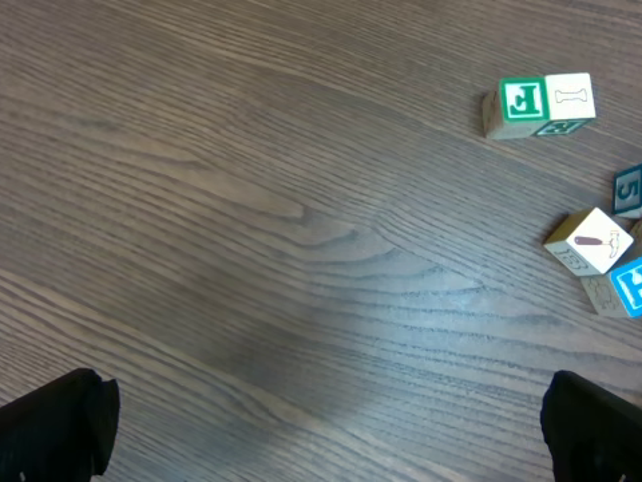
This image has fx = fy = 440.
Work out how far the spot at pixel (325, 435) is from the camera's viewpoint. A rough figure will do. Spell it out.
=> twenty-eight centimetres
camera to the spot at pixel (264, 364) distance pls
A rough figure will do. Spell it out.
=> twenty-nine centimetres
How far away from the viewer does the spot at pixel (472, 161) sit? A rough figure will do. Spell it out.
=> thirty-one centimetres
